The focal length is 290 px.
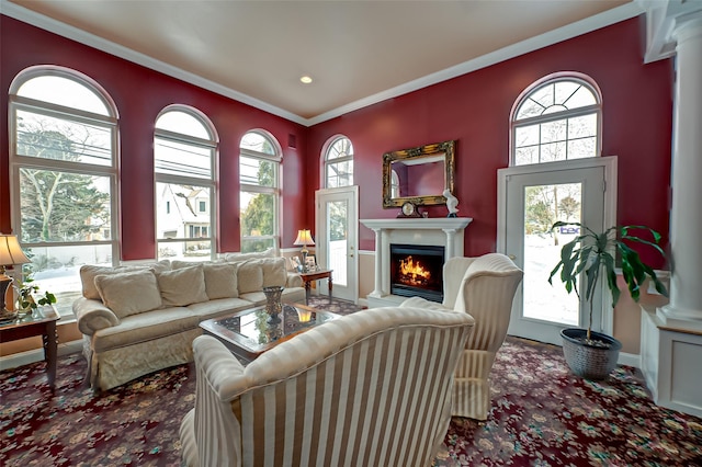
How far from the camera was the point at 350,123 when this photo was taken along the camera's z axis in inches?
200

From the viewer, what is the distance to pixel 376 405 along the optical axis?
2.83 feet

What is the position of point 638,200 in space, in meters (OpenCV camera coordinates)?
(2.77, -0.32, 2.79)

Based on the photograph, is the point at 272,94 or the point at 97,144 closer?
the point at 97,144

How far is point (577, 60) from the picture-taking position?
3.10 m

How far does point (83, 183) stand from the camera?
3334mm

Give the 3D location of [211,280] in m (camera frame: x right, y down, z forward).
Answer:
(-1.69, 0.56, 3.50)

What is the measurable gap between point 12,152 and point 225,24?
8.12ft

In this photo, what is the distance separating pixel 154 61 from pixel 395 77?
316 centimetres

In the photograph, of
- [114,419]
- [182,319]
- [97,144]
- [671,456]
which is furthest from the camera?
[97,144]

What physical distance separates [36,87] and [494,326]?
4.89 m

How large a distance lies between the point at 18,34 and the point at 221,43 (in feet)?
6.08

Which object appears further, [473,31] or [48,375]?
[473,31]

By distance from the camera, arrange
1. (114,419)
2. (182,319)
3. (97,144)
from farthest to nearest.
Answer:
(97,144) → (182,319) → (114,419)

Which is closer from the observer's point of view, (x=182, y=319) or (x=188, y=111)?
(x=182, y=319)

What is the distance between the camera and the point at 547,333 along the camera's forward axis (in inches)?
129

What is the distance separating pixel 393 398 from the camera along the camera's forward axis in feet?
2.97

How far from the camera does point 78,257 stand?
332cm

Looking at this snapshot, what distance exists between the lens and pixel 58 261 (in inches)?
125

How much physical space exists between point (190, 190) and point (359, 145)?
2.74m

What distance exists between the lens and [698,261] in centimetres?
215

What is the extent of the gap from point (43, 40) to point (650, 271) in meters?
6.12

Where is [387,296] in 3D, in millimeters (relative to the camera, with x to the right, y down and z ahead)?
(568, 976, 4496)
